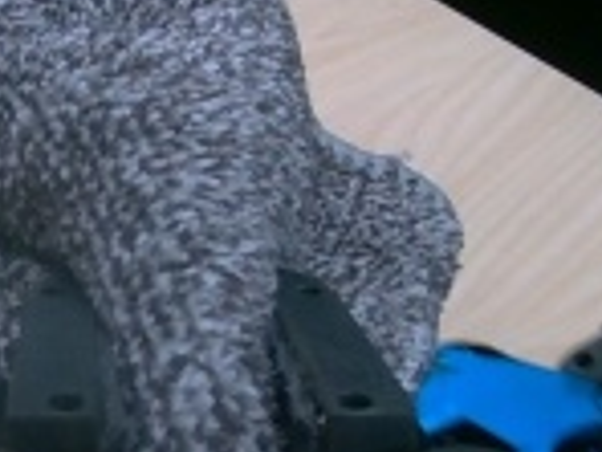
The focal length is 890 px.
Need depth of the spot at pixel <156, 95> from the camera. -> About 0.102 m.
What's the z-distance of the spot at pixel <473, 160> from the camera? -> About 0.411 m.
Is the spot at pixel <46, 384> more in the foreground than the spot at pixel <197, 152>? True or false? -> True.
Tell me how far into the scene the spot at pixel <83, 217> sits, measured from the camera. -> About 0.095 m.
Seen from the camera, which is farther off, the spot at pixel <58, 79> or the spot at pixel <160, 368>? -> The spot at pixel <58, 79>.
